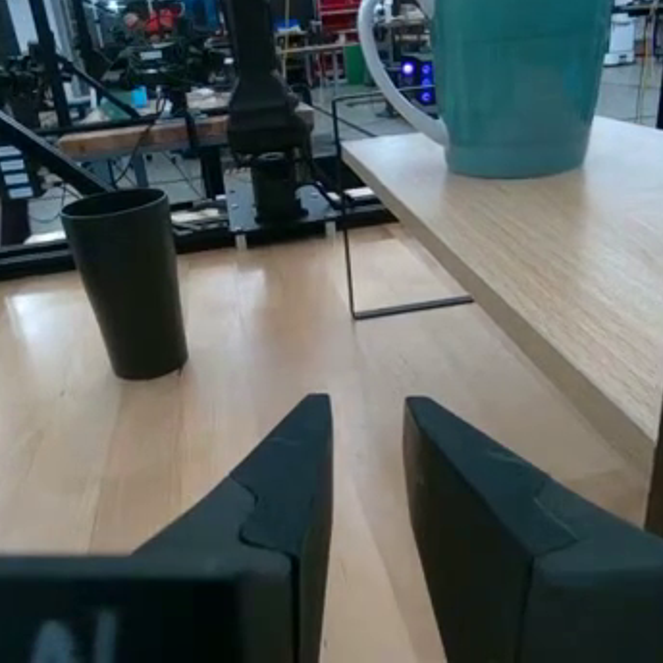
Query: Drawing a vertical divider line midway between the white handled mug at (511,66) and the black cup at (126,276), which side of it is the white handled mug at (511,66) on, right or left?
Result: right
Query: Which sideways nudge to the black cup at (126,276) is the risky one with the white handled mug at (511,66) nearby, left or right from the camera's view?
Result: right
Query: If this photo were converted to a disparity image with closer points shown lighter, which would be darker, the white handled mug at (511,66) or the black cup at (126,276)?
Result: the black cup
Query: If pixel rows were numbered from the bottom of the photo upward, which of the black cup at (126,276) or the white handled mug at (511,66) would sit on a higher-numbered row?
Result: the white handled mug
